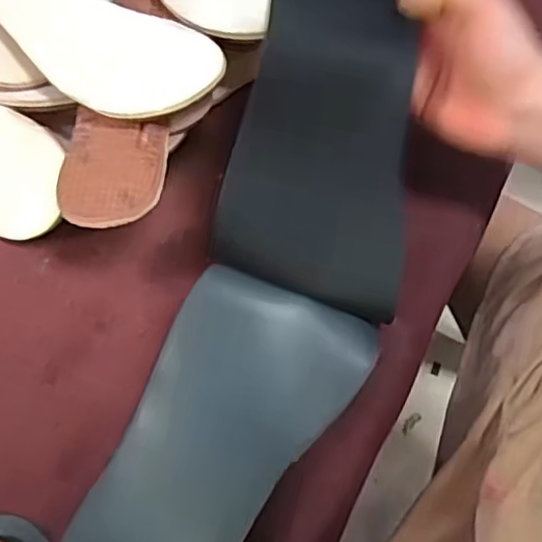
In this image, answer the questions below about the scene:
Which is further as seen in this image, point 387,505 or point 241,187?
point 387,505

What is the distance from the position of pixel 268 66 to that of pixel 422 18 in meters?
0.093

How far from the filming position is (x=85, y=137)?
1.274 feet

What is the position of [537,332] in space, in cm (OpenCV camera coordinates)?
(19.8, 4.6, 48.4)

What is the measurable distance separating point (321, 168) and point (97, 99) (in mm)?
140

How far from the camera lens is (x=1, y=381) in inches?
15.83

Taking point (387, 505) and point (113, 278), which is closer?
point (113, 278)

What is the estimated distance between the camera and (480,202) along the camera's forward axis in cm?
44.5

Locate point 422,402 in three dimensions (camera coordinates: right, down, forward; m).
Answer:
(0.245, 0.213, 1.059)

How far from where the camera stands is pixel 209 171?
448mm

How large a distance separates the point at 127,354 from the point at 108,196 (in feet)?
0.349

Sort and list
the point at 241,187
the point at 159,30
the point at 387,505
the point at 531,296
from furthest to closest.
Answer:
the point at 387,505
the point at 531,296
the point at 159,30
the point at 241,187

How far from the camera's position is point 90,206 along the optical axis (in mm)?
356

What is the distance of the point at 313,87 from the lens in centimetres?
36.0

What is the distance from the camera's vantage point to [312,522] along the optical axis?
36.2 centimetres

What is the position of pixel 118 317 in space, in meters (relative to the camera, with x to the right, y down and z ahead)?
(-0.098, 0.030, 0.414)

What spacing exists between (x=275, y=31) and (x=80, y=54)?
0.135 m

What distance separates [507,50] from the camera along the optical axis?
0.337 metres

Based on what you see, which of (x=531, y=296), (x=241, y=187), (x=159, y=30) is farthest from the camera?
(x=531, y=296)

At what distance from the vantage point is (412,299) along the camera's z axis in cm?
39.9

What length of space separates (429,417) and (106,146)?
823 mm

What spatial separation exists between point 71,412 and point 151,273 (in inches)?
3.88

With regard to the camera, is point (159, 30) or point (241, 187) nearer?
point (241, 187)
